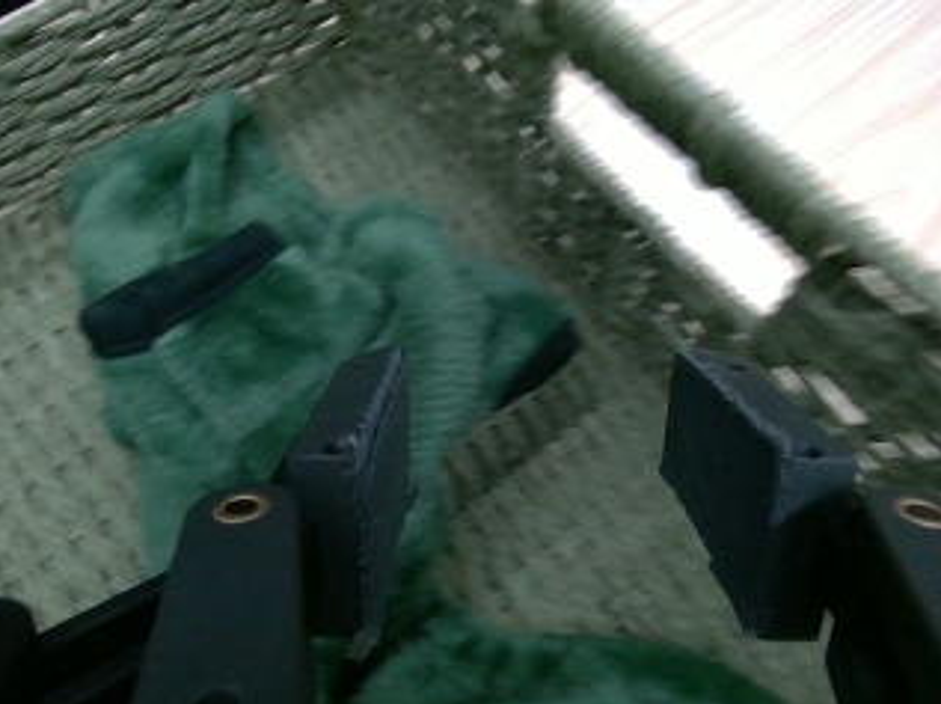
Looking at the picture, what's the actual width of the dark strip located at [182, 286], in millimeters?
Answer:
13 millimeters, roughly.
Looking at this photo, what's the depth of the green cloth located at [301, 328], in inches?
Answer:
It's roughly 6.5 inches from the lens.
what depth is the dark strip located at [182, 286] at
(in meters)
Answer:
About 0.158 meters.
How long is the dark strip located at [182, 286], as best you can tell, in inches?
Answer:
Estimated 2.1 inches.
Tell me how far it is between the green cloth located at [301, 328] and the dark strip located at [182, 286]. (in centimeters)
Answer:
I get 3.0 centimeters.
